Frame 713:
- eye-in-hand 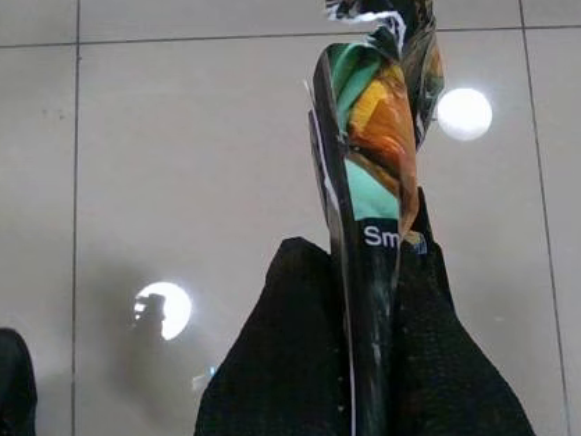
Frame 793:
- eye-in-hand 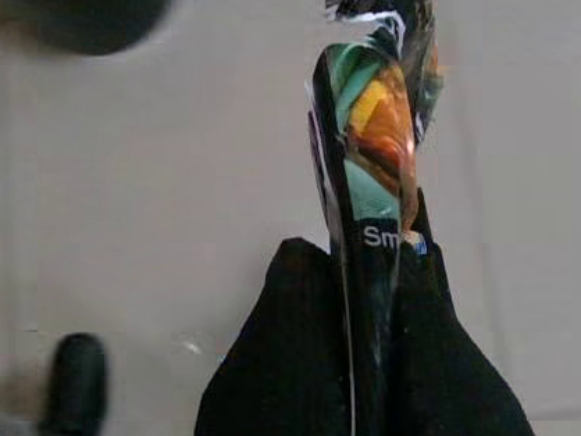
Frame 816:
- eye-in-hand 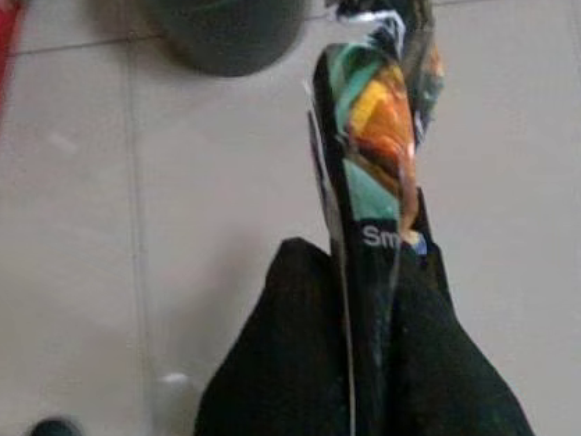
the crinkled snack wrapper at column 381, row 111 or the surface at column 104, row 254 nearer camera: the crinkled snack wrapper at column 381, row 111
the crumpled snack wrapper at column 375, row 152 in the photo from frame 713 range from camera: 8.5cm
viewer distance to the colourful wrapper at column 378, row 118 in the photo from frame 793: 9.0cm
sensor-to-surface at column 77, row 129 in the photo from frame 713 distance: 70.0cm
